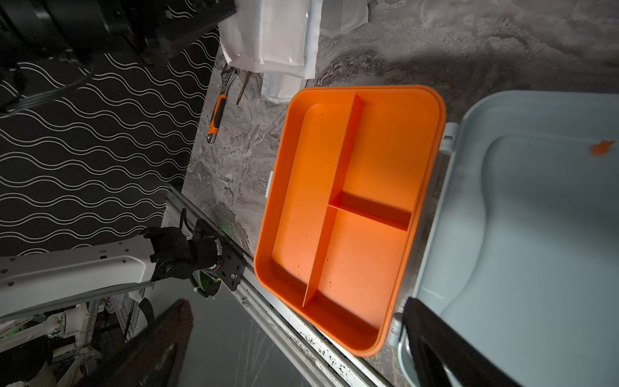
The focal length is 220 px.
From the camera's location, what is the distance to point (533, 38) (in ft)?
0.764

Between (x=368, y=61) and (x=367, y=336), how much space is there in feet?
1.127

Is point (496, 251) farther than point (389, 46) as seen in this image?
No

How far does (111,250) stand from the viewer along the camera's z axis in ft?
1.144

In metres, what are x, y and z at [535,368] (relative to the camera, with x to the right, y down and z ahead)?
(0.164, 0.117, 0.151)

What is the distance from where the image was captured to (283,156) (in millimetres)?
267

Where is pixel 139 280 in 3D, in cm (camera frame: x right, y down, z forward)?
(-26.7, 14.1, 36.1)

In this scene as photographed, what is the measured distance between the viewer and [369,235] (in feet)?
0.692

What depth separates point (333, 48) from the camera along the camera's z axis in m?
0.374

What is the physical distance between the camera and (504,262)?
6.49 inches

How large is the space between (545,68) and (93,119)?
2.640ft

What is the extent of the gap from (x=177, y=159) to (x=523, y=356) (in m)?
0.782

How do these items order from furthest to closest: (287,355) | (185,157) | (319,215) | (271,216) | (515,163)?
(185,157) → (287,355) → (271,216) → (319,215) → (515,163)

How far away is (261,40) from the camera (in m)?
0.234

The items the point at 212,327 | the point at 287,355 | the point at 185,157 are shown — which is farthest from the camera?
the point at 185,157

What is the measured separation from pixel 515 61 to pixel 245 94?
1.497 ft

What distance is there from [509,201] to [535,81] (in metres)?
0.159

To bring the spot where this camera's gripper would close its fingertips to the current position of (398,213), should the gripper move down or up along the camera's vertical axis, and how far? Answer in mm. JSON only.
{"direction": "up", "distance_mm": 30}

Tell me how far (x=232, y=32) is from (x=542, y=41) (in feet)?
1.076

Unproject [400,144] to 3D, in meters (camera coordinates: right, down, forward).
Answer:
(0.093, -0.039, 0.202)

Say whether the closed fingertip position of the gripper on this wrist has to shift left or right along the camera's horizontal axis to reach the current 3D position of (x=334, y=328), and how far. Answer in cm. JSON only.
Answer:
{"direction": "right", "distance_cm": 3.2}

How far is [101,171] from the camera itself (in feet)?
1.834

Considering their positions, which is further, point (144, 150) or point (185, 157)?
point (185, 157)

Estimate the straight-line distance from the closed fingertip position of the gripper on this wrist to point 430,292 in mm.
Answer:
140

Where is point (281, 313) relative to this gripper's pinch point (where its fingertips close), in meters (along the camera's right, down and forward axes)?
(-0.034, 0.162, 0.303)

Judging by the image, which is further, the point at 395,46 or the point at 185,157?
the point at 185,157

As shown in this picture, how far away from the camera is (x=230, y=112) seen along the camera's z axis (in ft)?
1.733
